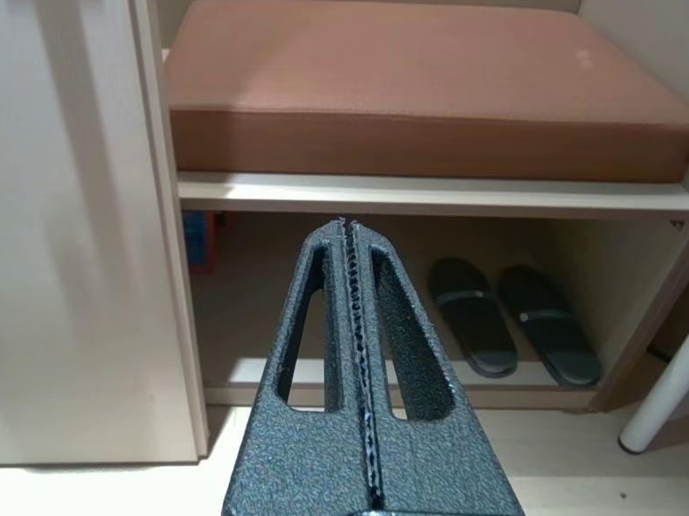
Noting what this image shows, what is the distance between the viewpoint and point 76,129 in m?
0.501

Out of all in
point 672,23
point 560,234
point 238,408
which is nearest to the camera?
point 672,23

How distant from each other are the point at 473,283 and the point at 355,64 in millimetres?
485

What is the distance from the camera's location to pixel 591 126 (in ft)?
2.379

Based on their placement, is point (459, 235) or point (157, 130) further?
point (459, 235)

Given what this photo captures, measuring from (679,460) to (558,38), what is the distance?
27.58 inches

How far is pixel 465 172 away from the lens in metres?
0.747

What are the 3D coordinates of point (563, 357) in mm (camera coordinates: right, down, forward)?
(353, 163, 960)

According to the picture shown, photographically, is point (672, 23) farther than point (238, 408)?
No

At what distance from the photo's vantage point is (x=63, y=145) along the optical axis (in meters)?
0.509

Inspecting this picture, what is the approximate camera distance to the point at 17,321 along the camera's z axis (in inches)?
25.03

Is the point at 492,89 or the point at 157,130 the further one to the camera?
the point at 492,89

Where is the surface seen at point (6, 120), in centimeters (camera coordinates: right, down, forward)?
(-30.5, -12.5, 48.8)

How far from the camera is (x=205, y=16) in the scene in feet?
2.954

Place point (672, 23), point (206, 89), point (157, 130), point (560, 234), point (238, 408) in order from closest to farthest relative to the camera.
point (157, 130) → point (206, 89) → point (672, 23) → point (238, 408) → point (560, 234)

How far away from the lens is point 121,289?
2.051 feet

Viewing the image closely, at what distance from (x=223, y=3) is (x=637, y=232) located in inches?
29.33

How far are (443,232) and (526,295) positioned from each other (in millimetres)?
230

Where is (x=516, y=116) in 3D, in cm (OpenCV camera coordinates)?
(20.4, -17.0, 71.2)

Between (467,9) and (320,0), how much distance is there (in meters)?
0.255

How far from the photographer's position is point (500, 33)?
92.5 cm

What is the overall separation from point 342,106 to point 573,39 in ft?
1.494

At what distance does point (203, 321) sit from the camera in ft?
3.265
